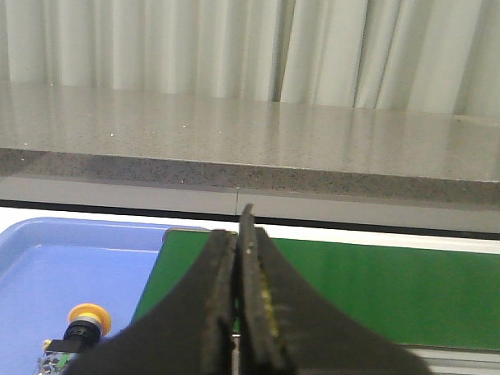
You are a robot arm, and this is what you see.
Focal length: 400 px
1. How far do the arm's fingertips sit from the button at (x=84, y=322) in m?
0.29 m
2. What left-right shift would put the TCP in line with the blue tray at (x=30, y=269) in m?
left by 0.23 m
3. Give me the fingertip distance to the green conveyor belt at (x=368, y=287). Use m.
0.28 m
4. Along the approach direction, how far must the gripper still advance to reach the blue tray at (x=30, y=269) in m?
0.29 m
